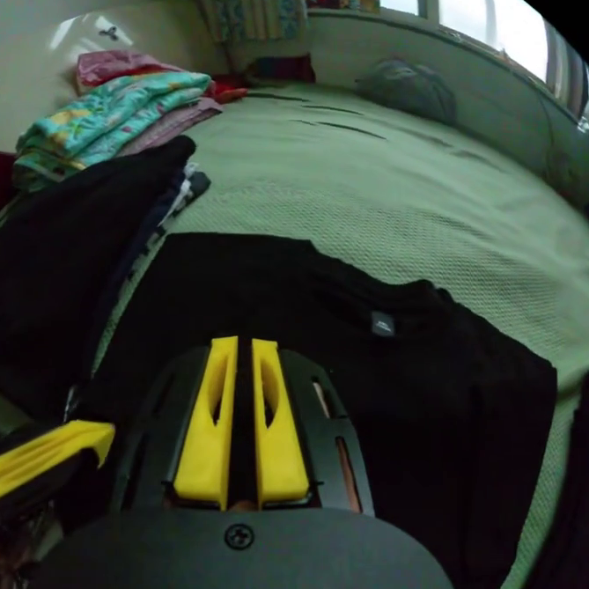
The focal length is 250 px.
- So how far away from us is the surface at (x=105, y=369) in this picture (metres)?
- Approximately 0.20 m.
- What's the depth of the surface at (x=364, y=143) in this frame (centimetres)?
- Approximately 55 cm.
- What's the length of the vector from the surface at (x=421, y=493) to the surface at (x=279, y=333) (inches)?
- Approximately 8 in.
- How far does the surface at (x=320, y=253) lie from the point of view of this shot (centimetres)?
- Approximately 28 cm.
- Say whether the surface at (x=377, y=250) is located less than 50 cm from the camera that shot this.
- Yes.
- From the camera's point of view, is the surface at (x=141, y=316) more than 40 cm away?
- No.
